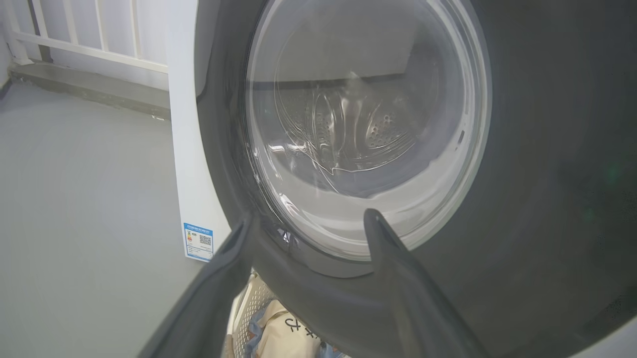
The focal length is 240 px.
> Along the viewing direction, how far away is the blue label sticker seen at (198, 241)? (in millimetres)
Approximately 563 millimetres.
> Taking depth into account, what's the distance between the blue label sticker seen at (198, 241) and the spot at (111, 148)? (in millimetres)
Best guess: 733 millimetres.
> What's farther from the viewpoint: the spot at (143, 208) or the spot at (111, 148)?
That's the spot at (111, 148).
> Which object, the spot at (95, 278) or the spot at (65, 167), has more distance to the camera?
It's the spot at (65, 167).
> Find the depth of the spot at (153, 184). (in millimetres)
Its depth is about 830 millimetres.
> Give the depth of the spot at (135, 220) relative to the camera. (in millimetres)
Roughly 684 millimetres.
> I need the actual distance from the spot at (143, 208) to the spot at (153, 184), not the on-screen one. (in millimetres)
roughly 134 millimetres
